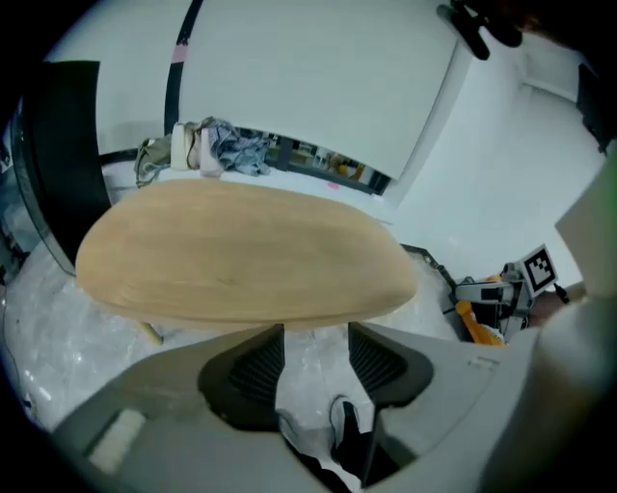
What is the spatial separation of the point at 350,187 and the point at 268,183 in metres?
0.748

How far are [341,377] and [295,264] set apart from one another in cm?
58.1

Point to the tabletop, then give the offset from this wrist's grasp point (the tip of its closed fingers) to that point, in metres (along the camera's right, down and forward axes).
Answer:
(241, 251), offset (-0.141, -0.047, 0.156)

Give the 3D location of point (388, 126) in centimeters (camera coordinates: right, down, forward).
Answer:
(53.3, -84.1, 75.1)

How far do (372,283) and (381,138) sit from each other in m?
1.048

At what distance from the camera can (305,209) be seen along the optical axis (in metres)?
0.468

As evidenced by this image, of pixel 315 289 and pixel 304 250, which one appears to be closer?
pixel 315 289

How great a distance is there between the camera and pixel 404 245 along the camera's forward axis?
4.685 ft

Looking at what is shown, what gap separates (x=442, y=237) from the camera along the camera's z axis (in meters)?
1.373

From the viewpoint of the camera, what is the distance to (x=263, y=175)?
821mm

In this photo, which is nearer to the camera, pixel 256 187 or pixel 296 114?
pixel 256 187

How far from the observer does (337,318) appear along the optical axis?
0.241 m

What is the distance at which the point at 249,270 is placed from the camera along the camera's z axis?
242 millimetres

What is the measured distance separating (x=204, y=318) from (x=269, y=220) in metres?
0.269

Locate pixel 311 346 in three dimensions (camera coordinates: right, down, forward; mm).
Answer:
(7, 429, 566)

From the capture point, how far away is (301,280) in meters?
0.259

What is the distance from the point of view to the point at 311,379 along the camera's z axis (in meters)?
0.461

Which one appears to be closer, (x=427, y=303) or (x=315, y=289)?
(x=315, y=289)
